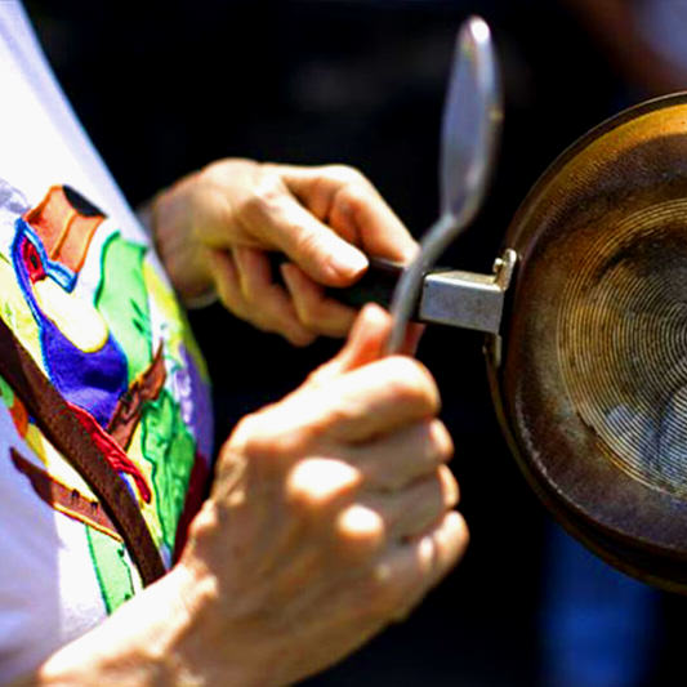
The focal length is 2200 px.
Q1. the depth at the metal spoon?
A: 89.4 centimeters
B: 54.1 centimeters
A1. A

